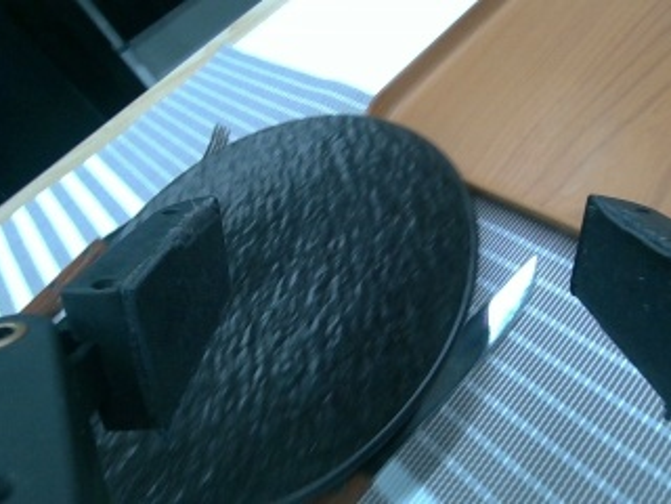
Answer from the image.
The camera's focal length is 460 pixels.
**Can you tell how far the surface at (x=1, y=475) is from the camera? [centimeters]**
~4.9 centimeters

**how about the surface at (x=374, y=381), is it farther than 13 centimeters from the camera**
yes

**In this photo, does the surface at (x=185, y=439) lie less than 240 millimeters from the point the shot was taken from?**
yes

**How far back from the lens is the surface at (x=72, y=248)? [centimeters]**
~32.7 centimeters

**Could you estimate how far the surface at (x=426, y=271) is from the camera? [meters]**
~0.179 meters

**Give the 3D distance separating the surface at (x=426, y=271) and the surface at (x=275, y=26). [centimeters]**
~33.3 centimeters

